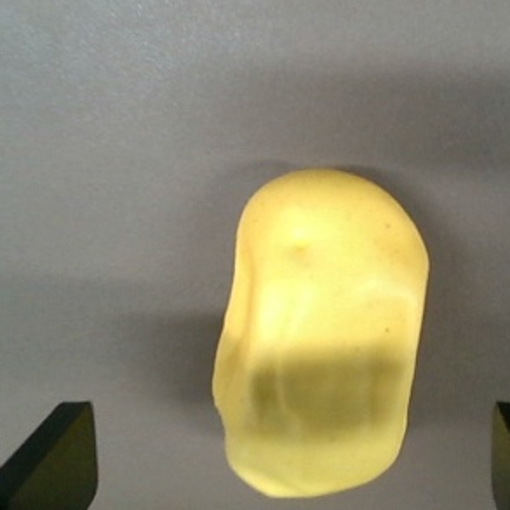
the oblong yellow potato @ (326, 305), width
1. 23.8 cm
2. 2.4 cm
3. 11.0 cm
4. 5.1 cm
4

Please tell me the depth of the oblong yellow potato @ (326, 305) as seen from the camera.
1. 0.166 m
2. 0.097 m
1

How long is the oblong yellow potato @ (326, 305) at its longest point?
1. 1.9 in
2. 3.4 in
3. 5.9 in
2

